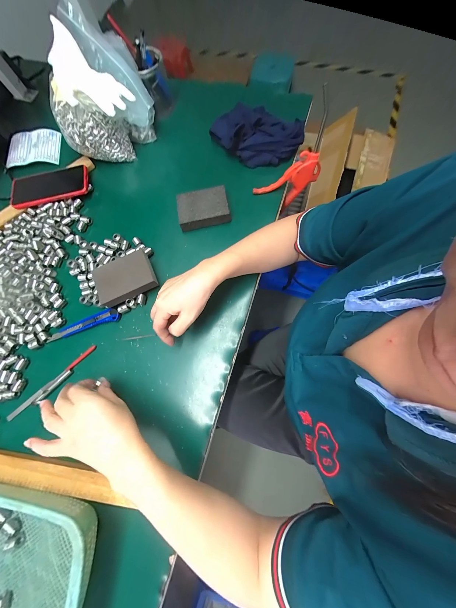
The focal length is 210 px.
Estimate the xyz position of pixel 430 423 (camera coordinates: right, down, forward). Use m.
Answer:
(0.139, 0.082, 0.148)

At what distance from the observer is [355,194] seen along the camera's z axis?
0.28m

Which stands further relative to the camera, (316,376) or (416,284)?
(316,376)

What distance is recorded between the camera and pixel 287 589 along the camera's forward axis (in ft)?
0.66

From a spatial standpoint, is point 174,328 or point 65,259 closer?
point 174,328

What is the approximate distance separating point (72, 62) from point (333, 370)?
0.69m

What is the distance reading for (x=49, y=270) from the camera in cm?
42.3

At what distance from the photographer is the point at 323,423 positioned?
239 millimetres

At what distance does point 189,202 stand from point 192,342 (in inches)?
10.75

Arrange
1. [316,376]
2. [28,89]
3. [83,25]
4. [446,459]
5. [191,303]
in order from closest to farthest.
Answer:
[446,459] → [316,376] → [191,303] → [83,25] → [28,89]

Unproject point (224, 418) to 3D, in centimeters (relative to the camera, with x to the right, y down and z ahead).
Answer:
(-0.6, 22.2, 41.7)

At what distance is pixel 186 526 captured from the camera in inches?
9.03

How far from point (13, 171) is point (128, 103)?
0.34m

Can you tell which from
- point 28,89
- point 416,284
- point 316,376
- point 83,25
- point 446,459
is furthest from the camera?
point 28,89

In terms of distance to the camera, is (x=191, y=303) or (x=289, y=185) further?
(x=289, y=185)

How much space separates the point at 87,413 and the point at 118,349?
138 mm

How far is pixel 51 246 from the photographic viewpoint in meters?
0.44

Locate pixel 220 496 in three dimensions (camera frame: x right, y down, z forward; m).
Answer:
(-0.009, 0.246, 0.275)

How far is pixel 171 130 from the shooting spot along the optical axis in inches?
19.98

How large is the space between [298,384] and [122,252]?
0.39 metres

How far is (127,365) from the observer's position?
1.218ft

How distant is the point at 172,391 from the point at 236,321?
0.515ft

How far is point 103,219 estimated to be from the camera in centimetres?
47.7
